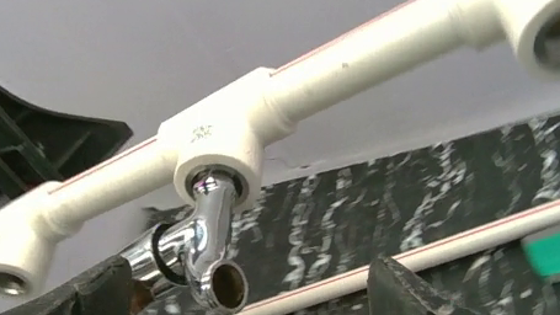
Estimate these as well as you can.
tcp to the faucet along the approach axis, how far
A rough figure will do.
Approx. 32 mm.
Left of the end effector or right of it, where's the faucet?
Left, I think.
